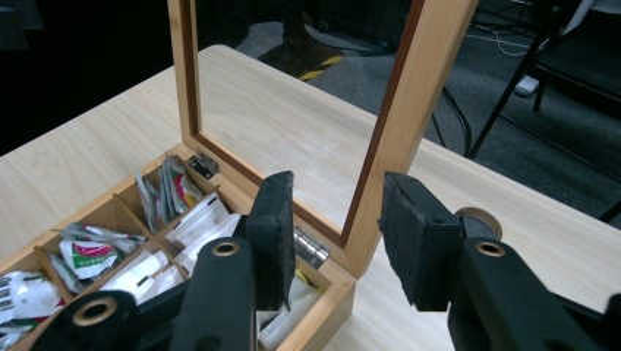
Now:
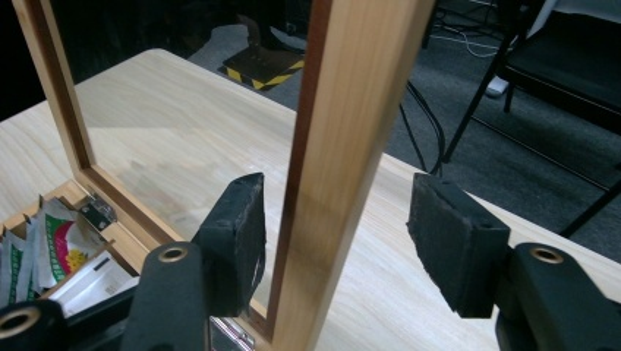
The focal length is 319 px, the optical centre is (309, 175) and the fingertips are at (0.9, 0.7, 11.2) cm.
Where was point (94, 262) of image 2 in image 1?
[207, 199]
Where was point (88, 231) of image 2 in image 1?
[192, 183]
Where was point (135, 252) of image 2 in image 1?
[235, 193]
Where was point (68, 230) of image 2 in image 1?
[181, 179]
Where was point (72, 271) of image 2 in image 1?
[190, 206]
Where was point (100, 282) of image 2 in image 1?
[210, 215]
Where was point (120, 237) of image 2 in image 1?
[223, 184]
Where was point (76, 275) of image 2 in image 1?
[195, 208]
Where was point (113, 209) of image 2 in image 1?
[217, 164]
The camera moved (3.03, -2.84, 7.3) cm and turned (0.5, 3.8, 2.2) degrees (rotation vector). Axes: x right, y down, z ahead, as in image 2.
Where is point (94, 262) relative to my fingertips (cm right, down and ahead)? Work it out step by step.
Same point in image 1: (207, 199)
Lens distortion: small
With the camera's turn undone = (207, 199) rotated by (-0.5, -3.8, -2.2) degrees = (184, 207)
Shift in x = 184 - 94 = 90 px
Pixels from centre = 184 - 309 = -125 px
Depth = (focal length · move right - pixels from centre · move ahead) / shift = (319 · 3.03 - (-125) · 7.3) / 90 = (966.57 - (-912.5)) / 90 = 1879.07 / 90 = 20.9 cm
Right of the camera ≈ -14.3 cm
Down from the camera ≈ 5.8 cm
From the fingertips = (right, down, depth) - fingertips = (-14.3, 5.8, 20.9) - (0.9, 0.7, 11.2) = (-15.2, 5.1, 9.7) cm
Between the fingers? no
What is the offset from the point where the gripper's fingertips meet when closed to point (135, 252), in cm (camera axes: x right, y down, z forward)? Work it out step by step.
Same point in image 1: (235, 193)
Lens distortion: small
With the camera's turn undone = (235, 193) rotated by (-0.5, -3.8, -2.2) degrees = (213, 199)
Shift in x = 213 - 135 = 78 px
Pixels from centre = 213 - 309 = -96 px
Depth = (focal length · move right - pixels from centre · move ahead) / shift = (319 · 3.03 - (-96) · 7.3) / 78 = (966.57 - (-700.8)) / 78 = 1667.37 / 78 = 21.4 cm
Right of the camera = (x - centre x) · depth / focal length = (135 - 309) · 21.4 / 319 = -11.7 cm
Down from the camera = (y - centre y) · depth / focal length = (252 - 175) · 21.4 / 319 = 5.2 cm
From the fingertips = (right, down, depth) - fingertips = (-11.7, 5.2, 21.4) - (0.9, 0.7, 11.2) = (-12.6, 4.5, 10.2) cm
Between the fingers? no
